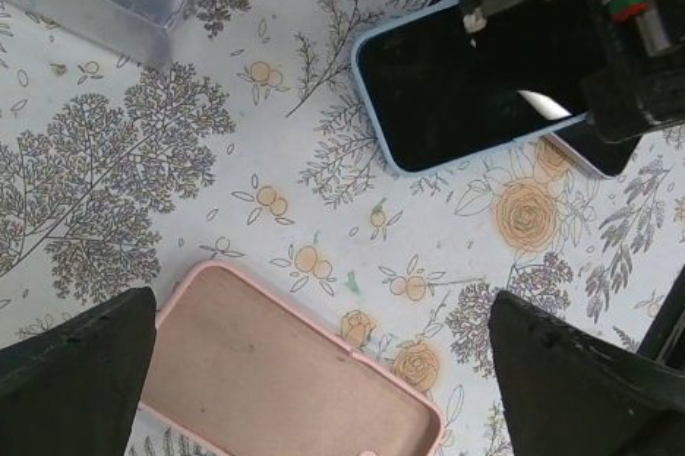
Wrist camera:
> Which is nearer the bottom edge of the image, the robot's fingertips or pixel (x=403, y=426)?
Pixel (x=403, y=426).
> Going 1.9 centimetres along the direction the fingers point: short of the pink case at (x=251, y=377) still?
Yes.
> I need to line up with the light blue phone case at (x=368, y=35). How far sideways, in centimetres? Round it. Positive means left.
-2
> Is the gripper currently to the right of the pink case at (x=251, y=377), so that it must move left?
Yes.
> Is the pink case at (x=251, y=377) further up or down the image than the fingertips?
Down.
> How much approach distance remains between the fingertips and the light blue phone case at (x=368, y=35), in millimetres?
171
